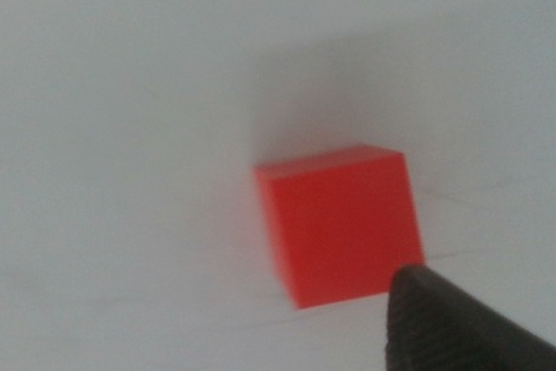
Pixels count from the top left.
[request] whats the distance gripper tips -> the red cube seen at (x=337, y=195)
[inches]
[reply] Close to 4.8in.
